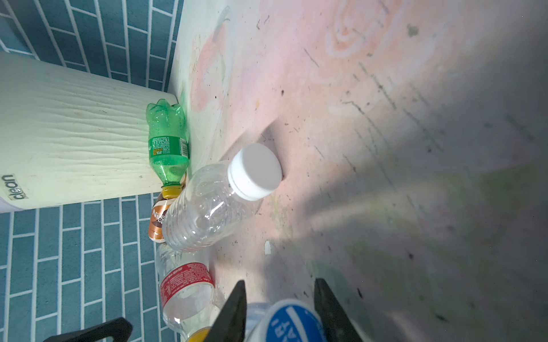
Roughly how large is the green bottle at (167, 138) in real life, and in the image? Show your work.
Actual size ≈ 16.3 cm
Endpoints: (164, 99), (172, 198)
Apparent size = √((172 - 164)² + (198 - 99)²) = 99 px
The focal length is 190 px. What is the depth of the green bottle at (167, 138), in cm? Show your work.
Depth = focal length × actual size / apparent size = 190 × 16.3 / 99 = 31.3 cm
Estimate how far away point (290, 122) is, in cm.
12.2
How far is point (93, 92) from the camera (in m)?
0.332
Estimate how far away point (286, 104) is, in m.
0.125
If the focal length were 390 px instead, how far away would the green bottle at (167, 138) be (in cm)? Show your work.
Depth = focal length × actual size / apparent size = 390 × 16.3 / 99 = 64.2 cm
